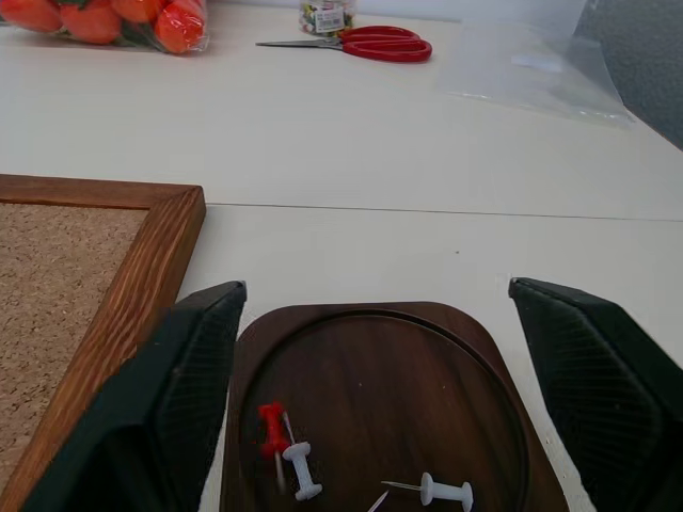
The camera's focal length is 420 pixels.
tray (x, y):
480,340
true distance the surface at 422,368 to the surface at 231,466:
0.068m
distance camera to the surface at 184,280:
0.177m
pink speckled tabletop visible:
No
